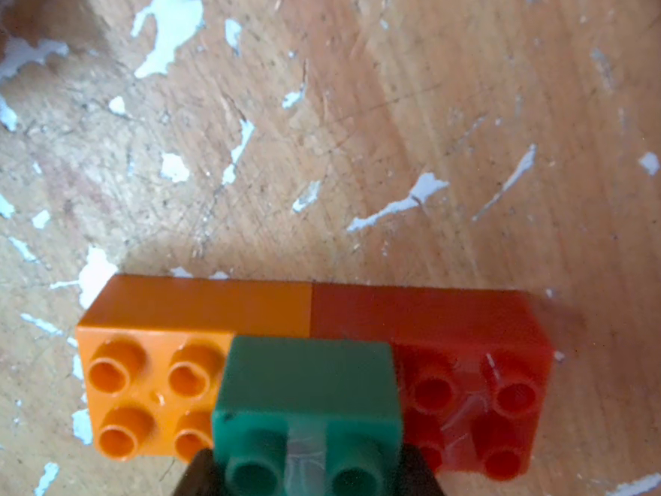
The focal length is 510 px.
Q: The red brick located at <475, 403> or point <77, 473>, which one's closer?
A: The red brick located at <475, 403>, it seems.
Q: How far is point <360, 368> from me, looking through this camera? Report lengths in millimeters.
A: I'd estimate 95 mm.
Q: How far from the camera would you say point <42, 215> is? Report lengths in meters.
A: 0.111 m from the camera.
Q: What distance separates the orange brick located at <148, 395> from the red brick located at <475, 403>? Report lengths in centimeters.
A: It's about 6.9 cm.
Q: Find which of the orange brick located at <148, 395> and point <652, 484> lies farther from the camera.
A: Point <652, 484> is the farther one.
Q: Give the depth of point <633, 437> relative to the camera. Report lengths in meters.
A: I'd estimate 0.139 m.
